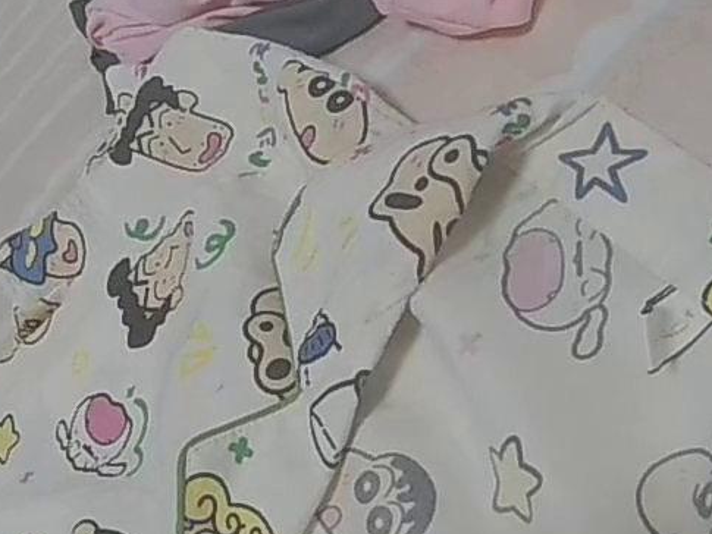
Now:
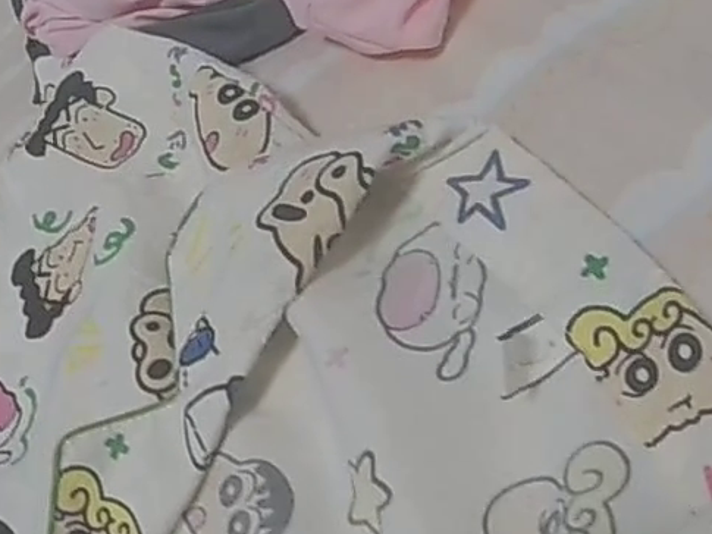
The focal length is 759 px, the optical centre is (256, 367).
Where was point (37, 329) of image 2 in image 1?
[140, 338]
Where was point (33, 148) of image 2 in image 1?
[117, 157]
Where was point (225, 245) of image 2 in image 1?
[336, 239]
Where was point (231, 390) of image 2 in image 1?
[358, 385]
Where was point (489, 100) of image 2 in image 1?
[590, 73]
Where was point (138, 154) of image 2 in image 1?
[227, 155]
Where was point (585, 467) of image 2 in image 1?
out of view
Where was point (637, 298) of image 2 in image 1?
out of view
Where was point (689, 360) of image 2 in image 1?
out of view
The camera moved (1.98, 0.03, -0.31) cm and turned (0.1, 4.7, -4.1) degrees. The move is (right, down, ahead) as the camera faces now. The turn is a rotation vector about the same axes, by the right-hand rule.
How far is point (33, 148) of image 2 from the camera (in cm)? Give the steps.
Match in image 1: (117, 157)
Lens distortion: too large to triangulate
Depth by eye ≈ 34.2 cm
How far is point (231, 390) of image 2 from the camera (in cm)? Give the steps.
Match in image 1: (358, 385)
Lens distortion: small
With the camera's turn undone = (358, 385) rotated by (-0.1, -4.7, 4.1) degrees = (294, 391)
Parallax in x = 294 − 231 = 63 px
Pixels from centre = 294 − 256 = 38 px
Depth = (focal length × move right − pixels from centre × move ahead) ÷ parallax = (759 × 1.98 − 38 × (-0.31)) ÷ 63 = (1502.82 − (-11.78)) ÷ 63 = 1514.6 ÷ 63 = 24.0 cm
